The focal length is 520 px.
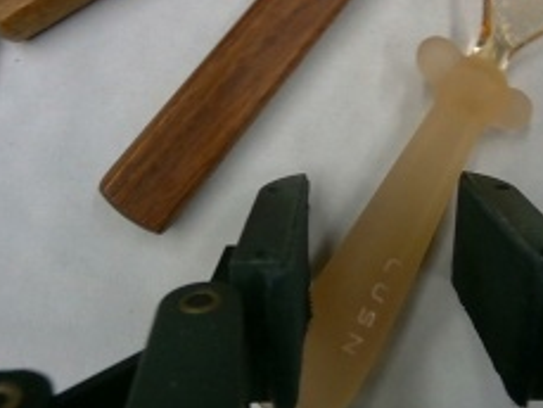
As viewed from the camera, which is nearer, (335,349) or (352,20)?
(335,349)

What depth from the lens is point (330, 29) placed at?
112 mm

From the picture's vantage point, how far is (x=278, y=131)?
11.3 centimetres

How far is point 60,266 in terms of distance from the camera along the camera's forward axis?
12.0 cm

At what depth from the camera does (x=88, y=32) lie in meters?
0.12

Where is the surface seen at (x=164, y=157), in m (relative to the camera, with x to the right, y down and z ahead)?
(-0.021, -0.009, 0.106)

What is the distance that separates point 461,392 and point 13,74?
121mm

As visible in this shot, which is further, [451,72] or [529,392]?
[451,72]

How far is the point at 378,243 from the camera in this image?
0.09m

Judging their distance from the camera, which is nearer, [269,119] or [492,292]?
[492,292]

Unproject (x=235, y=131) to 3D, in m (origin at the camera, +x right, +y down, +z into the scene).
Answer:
(-0.007, -0.015, 0.106)

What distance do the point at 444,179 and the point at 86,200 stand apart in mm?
77

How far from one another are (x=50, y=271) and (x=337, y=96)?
0.07m

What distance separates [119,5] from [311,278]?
0.08m

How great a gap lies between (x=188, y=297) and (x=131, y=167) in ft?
0.15

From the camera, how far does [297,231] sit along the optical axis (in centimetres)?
7.8

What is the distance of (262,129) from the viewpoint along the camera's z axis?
0.374 feet

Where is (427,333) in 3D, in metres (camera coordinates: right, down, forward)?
(0.033, 0.027, 0.107)

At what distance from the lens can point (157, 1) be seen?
0.12 metres

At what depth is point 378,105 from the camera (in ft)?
0.36
